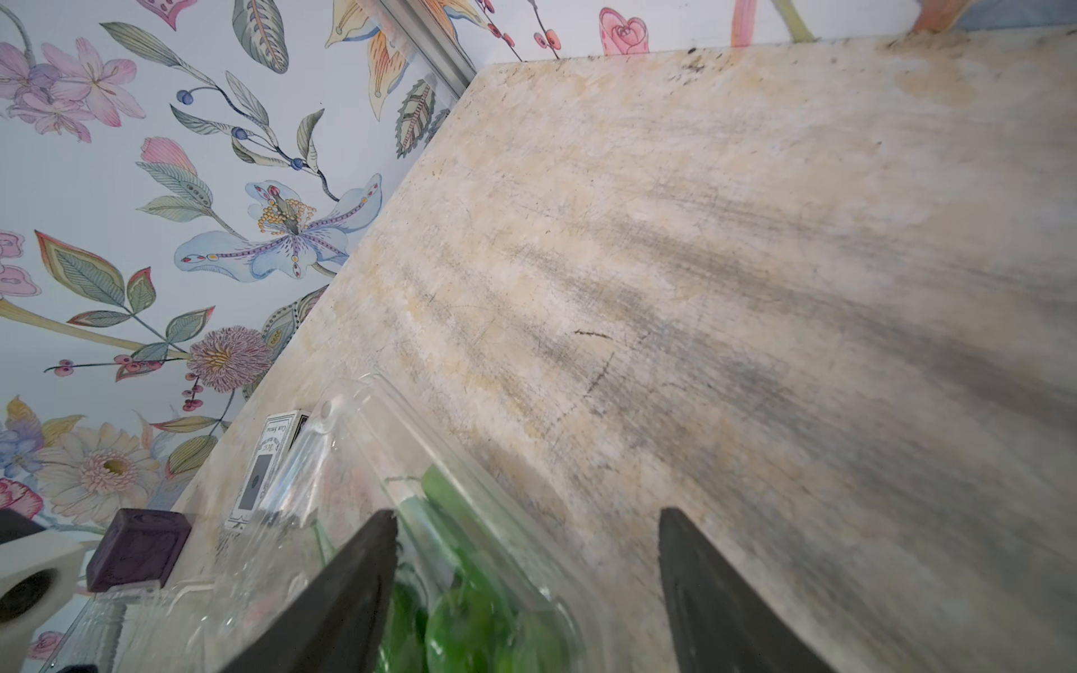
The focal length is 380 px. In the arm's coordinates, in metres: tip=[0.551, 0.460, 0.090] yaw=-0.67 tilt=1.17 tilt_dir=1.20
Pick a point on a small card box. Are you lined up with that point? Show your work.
Small card box: pixel (262, 465)
Going straight down, the gripper lands at: (634, 561)
Error right in the image ≈ -0.316 m
Error up in the image ≈ 0.078 m
Image right, in the arm's axes = (cos(yaw), sin(yaw)) = (cos(-0.67), sin(-0.67)) = (0.784, -0.621)
Image up, in the arm's axes = (-sin(yaw), cos(yaw)) = (0.621, 0.784)
Move = error right × image right + error up × image up = -0.316 × (0.784, -0.621) + 0.078 × (0.621, 0.784) = (-0.199, 0.257) m
Goal = tip + move = (0.551, 0.460) + (-0.199, 0.257) = (0.352, 0.717) m
Length of the move = √((-0.199)² + 0.257²) = 0.325 m
Lined up (within 0.02 m)? 0.325 ≥ 0.02, so no
